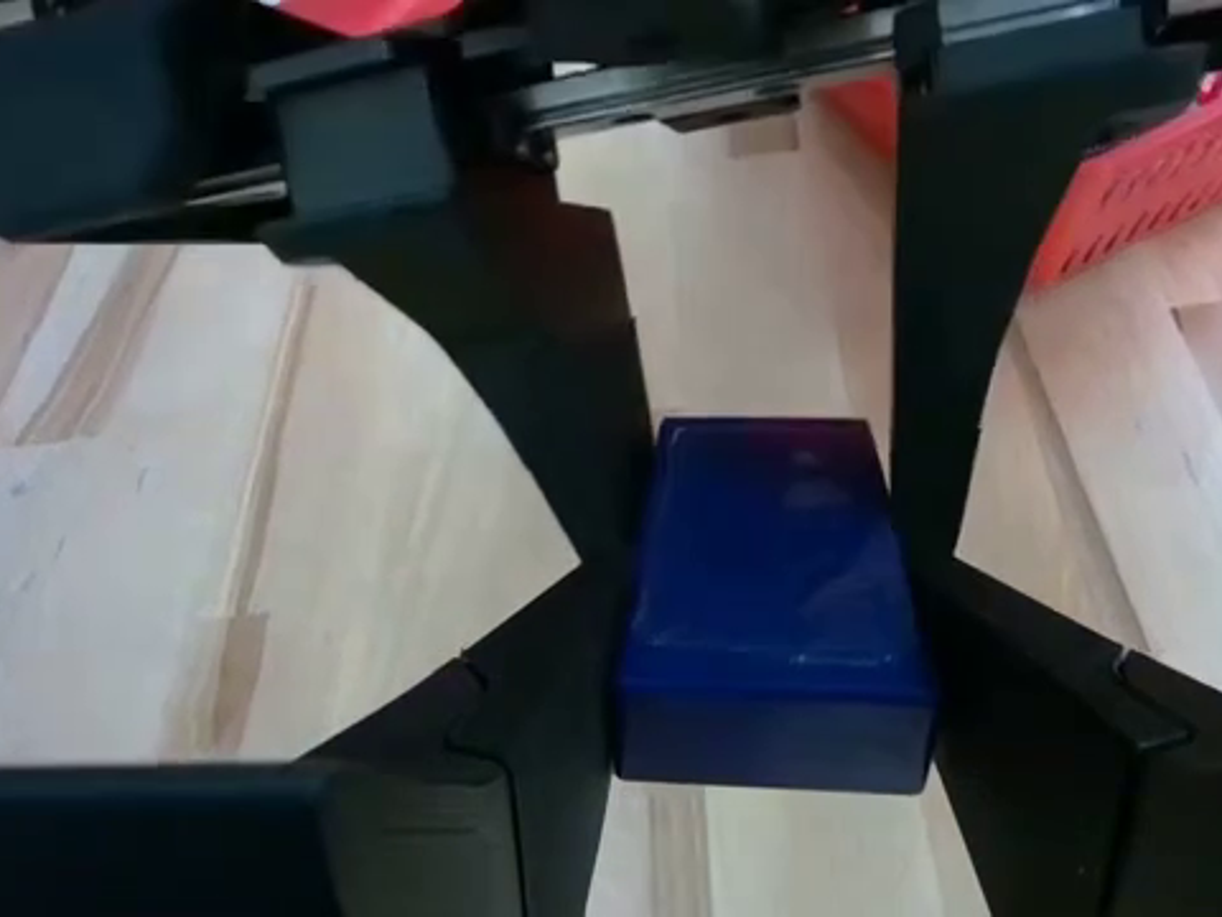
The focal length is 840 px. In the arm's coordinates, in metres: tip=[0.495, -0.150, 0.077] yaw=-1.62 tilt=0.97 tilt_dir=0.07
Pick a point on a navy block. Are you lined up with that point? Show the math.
Navy block: pixel (780, 592)
Where the gripper would land, going straight down: (782, 593)
Gap right in the picture ≈ 0.000 m
Gap up in the picture ≈ -0.005 m
Picture right, in the arm's axes = (cos(yaw), sin(yaw)) = (cos(-1.62), sin(-1.62)) = (-0.049, -0.999)
Picture up, in the arm's axes = (-sin(yaw), cos(yaw)) = (0.999, -0.049)
Move = gap right × picture right + gap up × picture up = 0.000 × (-0.049, -0.999) + (-0.005) × (0.999, -0.049) = (-0.005, 0.000) m
Goal = tip + move = (0.495, -0.150) + (-0.005, 0.000) = (0.490, -0.150) m
Length of the move = √((-0.005)² + 0.000²) = 0.005 m
Lined up (within 0.02 m)? 0.005 < 0.02, so yes
